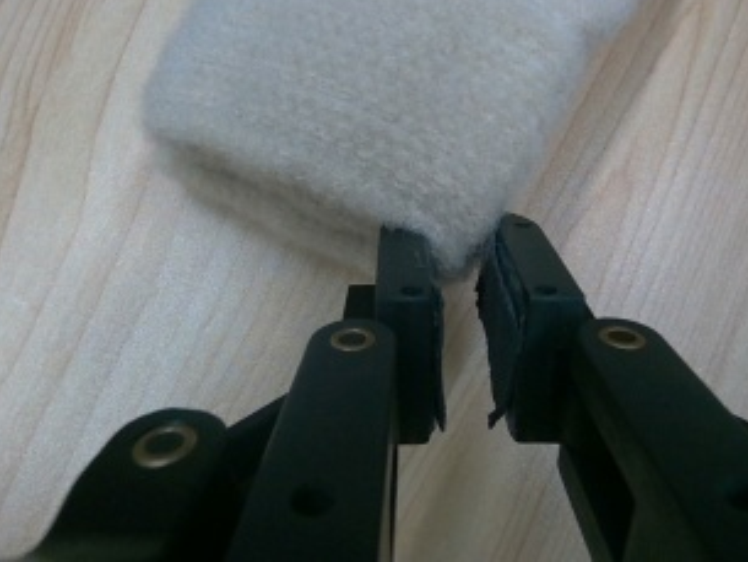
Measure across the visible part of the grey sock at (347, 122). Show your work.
True span ~ 8.9 cm
Edges: (145, 122), (560, 122)
Apparent span = 560 - 145 = 415 px
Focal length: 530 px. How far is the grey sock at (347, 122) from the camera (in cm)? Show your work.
Distance = focal length * true span / apparent span = 530 * 8.9 / 415 = 11.4 cm
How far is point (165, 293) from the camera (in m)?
0.121
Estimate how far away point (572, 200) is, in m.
0.127
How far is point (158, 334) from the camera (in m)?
0.119
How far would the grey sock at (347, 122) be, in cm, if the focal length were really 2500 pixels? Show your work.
Distance = focal length * true span / apparent span = 2500 * 8.9 / 415 = 53.6 cm
